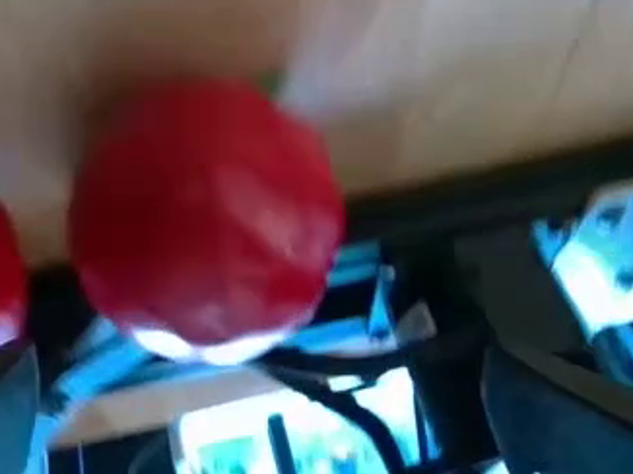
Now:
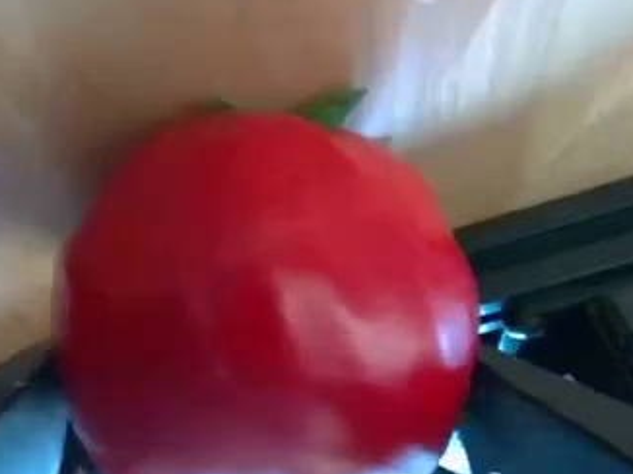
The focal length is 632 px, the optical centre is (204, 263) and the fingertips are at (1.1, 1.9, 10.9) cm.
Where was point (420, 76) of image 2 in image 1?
[329, 69]
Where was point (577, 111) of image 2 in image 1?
[430, 111]
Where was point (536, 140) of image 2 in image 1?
[405, 130]
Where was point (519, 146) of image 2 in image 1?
[393, 130]
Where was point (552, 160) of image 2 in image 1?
[415, 144]
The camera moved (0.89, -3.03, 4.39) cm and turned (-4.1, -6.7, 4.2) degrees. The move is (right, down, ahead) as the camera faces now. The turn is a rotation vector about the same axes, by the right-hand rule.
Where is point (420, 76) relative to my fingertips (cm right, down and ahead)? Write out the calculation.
In image 1: (329, 69)
Lens distortion: small
With the camera's turn undone = (329, 69) rotated by (4.1, 6.7, -4.2) degrees = (395, 0)
Shift in y = 0 - 76 = -76 px
Pixels from centre = 0 - 263 = -263 px
Depth = (focal length * move down - pixels from centre * move ahead) / shift = (632 * (-3.03) - (-263) * 4.39) / (-76) = (-1914.96 - (-1154.57)) / (-76) = -760.39 / (-76) = 10.0 cm
Right of the camera = (x - centre x) * depth / focal length = (420 - 204) * 10.0 / 632 = 3.4 cm
Down from the camera = (y - centre y) * depth / focal length = (76 - 263) * 10.0 / 632 = -3.0 cm
From the fingertips = (right, down, depth) - fingertips = (3.4, -3.0, 10.0) - (1.1, 1.9, 10.9) = (2.3, -4.9, -0.9) cm
If I closed now, would that point be between the fingertips? no
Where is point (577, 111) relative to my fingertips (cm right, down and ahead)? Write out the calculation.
In image 1: (430, 111)
Lens distortion: small
With the camera's turn undone = (430, 111) rotated by (4.1, 6.7, -4.2) degrees = (509, 33)
Shift in y = 33 - 111 = -78 px
Pixels from centre = 33 - 263 = -230 px
Depth = (focal length * move down - pixels from centre * move ahead) / shift = (632 * (-3.03) - (-230) * 4.39) / (-78) = (-1914.96 - (-1009.7)) / (-78) = -905.26 / (-78) = 11.6 cm
Right of the camera = (x - centre x) * depth / focal length = (577 - 204) * 11.6 / 632 = 6.8 cm
Down from the camera = (y - centre y) * depth / focal length = (111 - 263) * 11.6 / 632 = -2.8 cm
From the fingertips = (right, down, depth) - fingertips = (6.8, -2.8, 11.6) - (1.1, 1.9, 10.9) = (5.7, -4.7, 0.7) cm
If I closed now, would that point be between the fingertips? no
